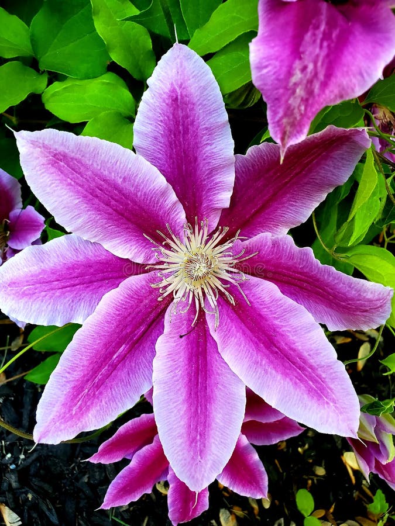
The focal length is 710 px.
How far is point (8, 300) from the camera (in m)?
0.282
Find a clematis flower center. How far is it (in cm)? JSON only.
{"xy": [198, 267], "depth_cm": 28.9}
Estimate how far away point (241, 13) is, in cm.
25.6
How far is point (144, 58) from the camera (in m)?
0.309
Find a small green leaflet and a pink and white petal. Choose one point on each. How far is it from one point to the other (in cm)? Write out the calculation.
Small green leaflet: pixel (88, 98), depth ~ 30.7 cm
Pink and white petal: pixel (188, 133), depth ~ 26.9 cm
Offset across the image ~ 4.9 cm
Depth offset = 30.7 - 26.9 = 3.8 cm
Straight-line distance = sqrt(offset across the image**2 + depth offset**2) = sqrt(4.9**2 + 3.8**2) = 6.2 cm
